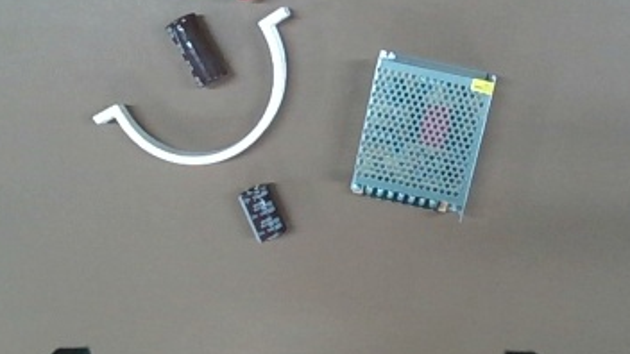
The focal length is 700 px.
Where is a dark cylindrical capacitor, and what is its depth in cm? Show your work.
Position in the image: (192, 47)
Edges: (181, 16), (217, 85)
Size in the image = √((217 − 181)² + (85 − 16)²) = 78 px
True size ≈ 6.6 cm
Distance from the camera = focal length × true size / size in the image = 700 × 6.6 / 78 = 59.2 cm
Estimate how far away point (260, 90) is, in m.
0.628
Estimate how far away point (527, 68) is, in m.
0.613
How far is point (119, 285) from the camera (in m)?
0.663
